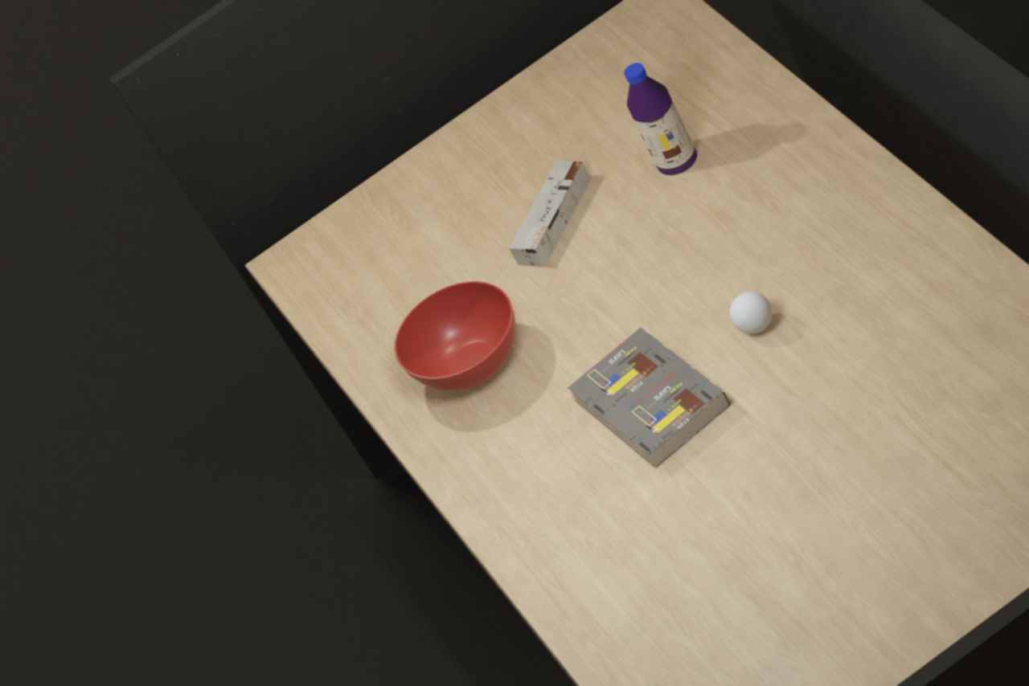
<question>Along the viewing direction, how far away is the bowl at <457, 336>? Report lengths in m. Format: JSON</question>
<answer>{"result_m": 3.90}</answer>
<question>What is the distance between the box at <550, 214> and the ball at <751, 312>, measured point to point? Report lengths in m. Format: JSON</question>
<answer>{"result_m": 0.43}</answer>
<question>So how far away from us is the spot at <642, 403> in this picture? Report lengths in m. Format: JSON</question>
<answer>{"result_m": 3.65}</answer>
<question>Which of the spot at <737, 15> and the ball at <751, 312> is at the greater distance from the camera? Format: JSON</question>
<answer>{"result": "spot at <737, 15>"}</answer>
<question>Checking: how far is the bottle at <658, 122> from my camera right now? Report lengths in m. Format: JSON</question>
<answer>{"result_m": 3.90}</answer>
